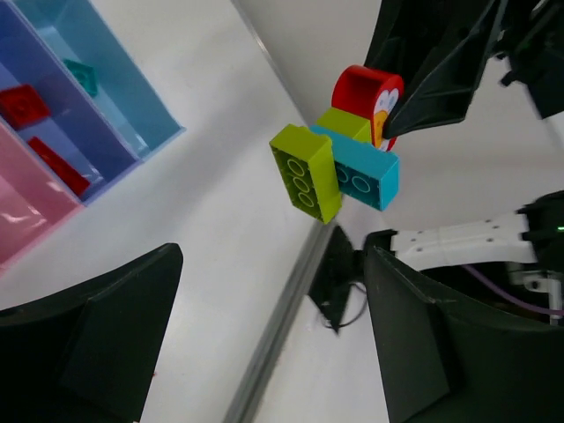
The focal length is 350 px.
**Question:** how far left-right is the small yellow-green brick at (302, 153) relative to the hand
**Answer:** Right by 0.7 inches

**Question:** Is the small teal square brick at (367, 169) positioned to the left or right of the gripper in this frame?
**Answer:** Right

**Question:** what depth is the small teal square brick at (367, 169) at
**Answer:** 7.7 inches

